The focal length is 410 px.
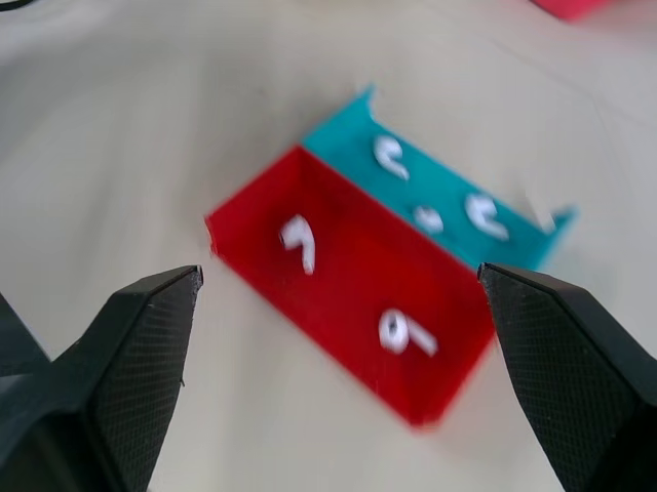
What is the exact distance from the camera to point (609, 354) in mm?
61

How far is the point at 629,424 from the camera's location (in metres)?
0.056

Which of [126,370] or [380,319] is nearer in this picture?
[126,370]

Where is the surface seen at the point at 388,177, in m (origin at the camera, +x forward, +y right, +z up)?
(0.269, 0.043, 0.044)

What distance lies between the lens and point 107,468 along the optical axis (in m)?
0.058

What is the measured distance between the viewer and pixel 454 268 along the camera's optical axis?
0.717 ft

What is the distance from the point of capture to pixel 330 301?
0.742ft

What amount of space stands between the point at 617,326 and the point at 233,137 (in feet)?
0.845

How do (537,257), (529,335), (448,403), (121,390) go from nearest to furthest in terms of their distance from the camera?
(121,390)
(529,335)
(448,403)
(537,257)

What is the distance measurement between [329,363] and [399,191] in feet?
0.391

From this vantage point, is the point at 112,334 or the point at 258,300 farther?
the point at 258,300

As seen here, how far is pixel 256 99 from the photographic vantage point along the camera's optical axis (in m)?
0.301

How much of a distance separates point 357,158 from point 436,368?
14.3 centimetres

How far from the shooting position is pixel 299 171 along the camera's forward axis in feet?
0.808

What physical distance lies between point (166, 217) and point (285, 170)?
81 mm

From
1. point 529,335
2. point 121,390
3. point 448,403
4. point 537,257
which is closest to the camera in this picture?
point 121,390

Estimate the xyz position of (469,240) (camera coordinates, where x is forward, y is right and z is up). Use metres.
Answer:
(0.250, 0.090, 0.002)

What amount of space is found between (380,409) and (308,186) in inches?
5.30

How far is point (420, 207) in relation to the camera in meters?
0.258

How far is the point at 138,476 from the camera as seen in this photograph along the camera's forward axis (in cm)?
6.6

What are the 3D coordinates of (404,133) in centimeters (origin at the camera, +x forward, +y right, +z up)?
(29.8, 6.0, 8.1)

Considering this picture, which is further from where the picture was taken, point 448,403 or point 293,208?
point 293,208

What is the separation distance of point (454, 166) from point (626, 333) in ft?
0.774
